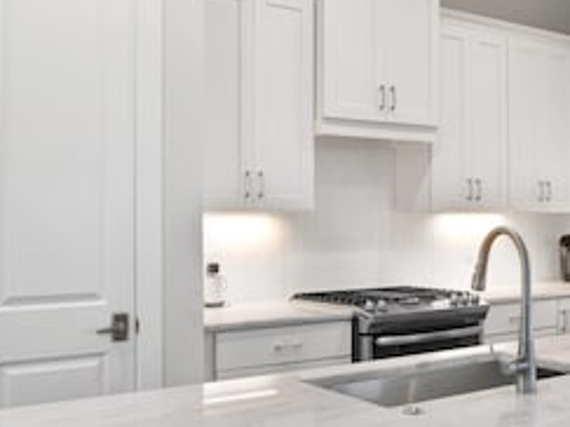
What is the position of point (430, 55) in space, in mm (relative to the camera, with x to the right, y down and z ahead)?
(767, -827, 4266)

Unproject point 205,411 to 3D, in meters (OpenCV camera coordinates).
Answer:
(-0.17, 0.44, 1.86)

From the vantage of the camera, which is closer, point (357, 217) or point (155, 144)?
point (155, 144)

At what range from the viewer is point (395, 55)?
416 centimetres

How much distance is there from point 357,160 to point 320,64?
0.76 meters

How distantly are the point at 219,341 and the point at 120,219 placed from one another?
688mm

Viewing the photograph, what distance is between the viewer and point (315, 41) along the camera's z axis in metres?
3.98

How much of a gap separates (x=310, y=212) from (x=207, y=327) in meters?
1.17

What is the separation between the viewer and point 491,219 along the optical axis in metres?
5.05

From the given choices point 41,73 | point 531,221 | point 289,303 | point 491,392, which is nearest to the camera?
point 491,392

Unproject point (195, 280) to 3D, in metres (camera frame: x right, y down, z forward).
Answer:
(-0.33, 0.26, 3.25)

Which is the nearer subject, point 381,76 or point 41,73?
point 41,73

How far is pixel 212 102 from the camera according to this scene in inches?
146

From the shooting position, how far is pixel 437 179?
443 centimetres

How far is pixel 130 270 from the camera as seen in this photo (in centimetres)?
310

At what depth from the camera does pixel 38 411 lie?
1.92 metres

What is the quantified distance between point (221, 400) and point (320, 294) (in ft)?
7.52

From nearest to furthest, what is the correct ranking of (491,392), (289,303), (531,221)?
(491,392), (289,303), (531,221)

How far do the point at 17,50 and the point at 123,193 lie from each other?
0.60m

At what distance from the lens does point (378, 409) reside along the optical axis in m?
1.80

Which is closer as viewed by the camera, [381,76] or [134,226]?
[134,226]

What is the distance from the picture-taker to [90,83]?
3.03 meters

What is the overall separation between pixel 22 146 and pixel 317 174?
1835 mm
